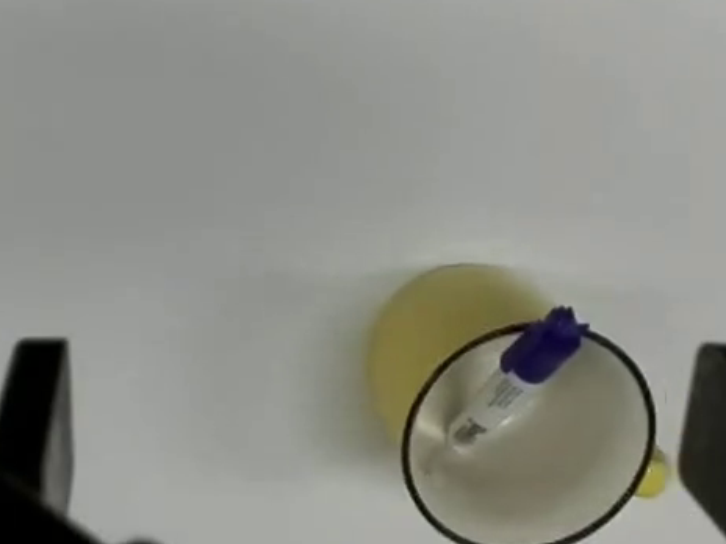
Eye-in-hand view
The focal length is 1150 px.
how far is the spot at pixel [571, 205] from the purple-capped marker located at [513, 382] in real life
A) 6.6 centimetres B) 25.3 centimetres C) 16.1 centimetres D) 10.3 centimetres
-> D
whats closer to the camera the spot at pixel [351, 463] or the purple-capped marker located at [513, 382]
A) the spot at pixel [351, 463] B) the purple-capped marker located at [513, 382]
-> B
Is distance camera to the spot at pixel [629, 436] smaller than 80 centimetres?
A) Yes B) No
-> A
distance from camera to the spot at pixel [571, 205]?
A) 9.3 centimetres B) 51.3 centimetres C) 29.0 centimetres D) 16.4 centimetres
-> B
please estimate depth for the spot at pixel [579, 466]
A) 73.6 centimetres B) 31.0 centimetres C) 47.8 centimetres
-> C
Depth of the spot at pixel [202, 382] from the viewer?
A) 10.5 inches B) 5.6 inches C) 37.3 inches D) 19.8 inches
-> D
